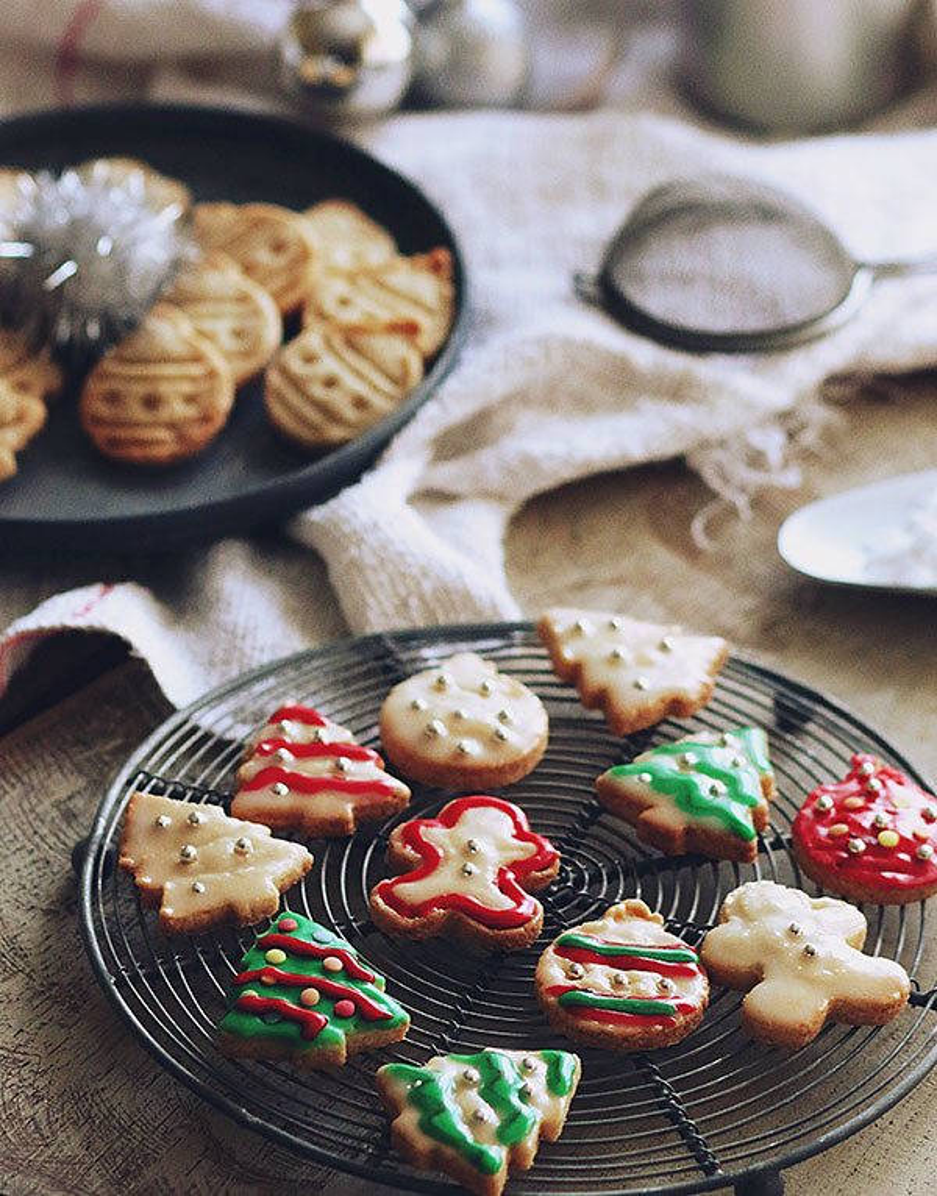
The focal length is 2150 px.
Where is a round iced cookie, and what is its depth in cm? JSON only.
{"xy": [464, 725], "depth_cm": 64.6}
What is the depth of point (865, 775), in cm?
63.4
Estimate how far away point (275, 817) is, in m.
0.62
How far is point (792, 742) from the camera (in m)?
0.68
